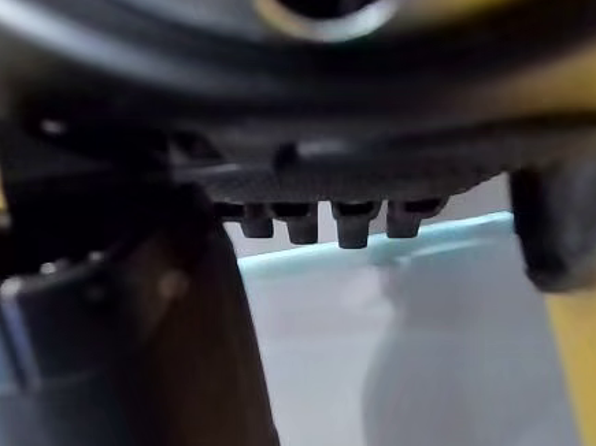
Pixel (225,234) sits 7 centimeters from the camera.
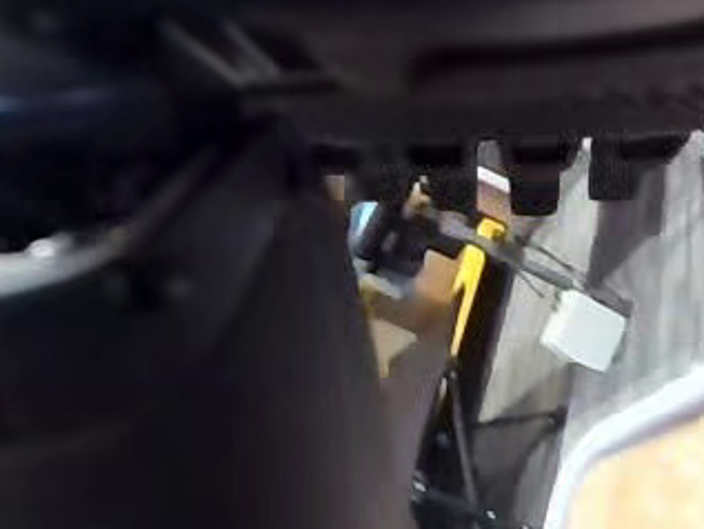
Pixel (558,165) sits 10 centimeters from the camera.
